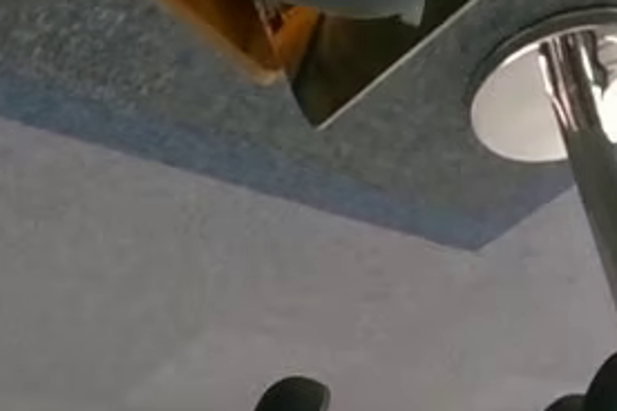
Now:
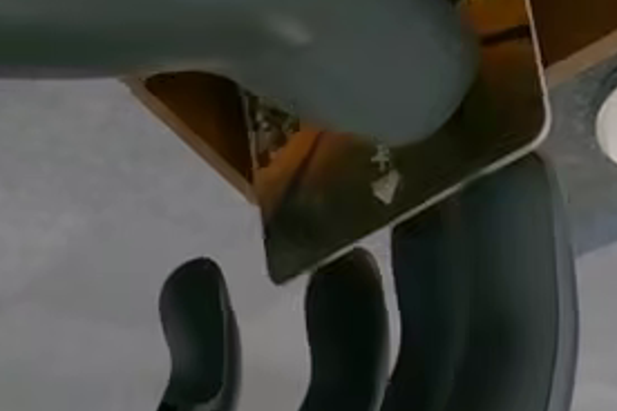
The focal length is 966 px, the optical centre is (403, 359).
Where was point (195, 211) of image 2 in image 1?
[87, 261]
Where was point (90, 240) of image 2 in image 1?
out of view
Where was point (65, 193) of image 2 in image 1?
out of view
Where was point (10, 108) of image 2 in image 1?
out of view
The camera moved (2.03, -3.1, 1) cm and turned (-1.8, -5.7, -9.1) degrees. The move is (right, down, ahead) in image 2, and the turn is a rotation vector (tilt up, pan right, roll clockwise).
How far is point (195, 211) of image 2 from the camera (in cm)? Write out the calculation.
In image 1: (87, 261)
Lens distortion: small
With the camera's turn undone = (87, 261) rotated by (1.8, 5.7, 9.1) degrees = (210, 193)
Parallax in y = 193 − 211 = -18 px
Pixels from centre = 193 − 359 = -166 px
Depth = (focal length × move down − pixels from centre × move ahead) ÷ parallax = (966 × (-3.1) − (-166) × 1) ÷ (-18) = (-2994.6 − (-166)) ÷ (-18) = -2828.6 ÷ (-18) = 157.1 cm
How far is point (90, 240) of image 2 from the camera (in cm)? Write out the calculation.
In image 1: out of view, so can't triangulate
Depth by eye ≈ 169.1 cm
